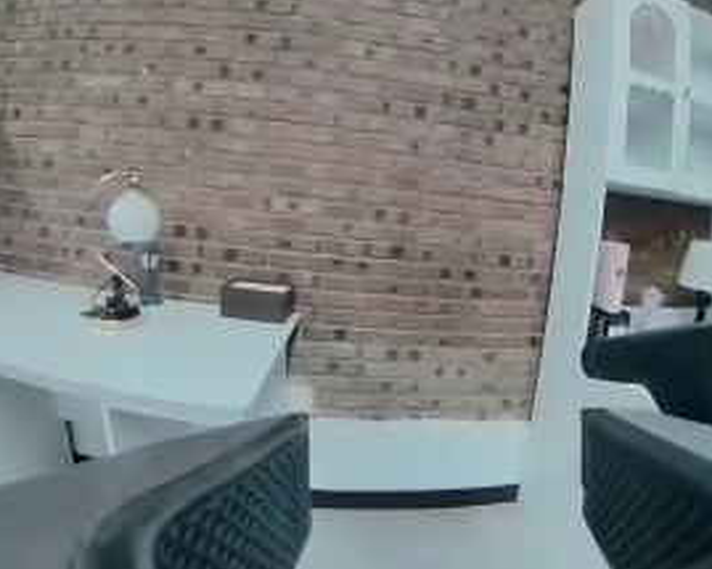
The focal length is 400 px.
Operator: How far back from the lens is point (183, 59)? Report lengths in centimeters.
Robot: 118.5 centimeters
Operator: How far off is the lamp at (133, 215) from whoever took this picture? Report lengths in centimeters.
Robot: 98.0 centimeters
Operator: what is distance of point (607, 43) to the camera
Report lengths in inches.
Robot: 34.4 inches
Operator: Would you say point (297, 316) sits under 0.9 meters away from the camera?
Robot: no
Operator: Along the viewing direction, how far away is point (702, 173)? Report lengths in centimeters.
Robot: 108.6 centimeters
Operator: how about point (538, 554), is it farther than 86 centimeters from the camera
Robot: yes
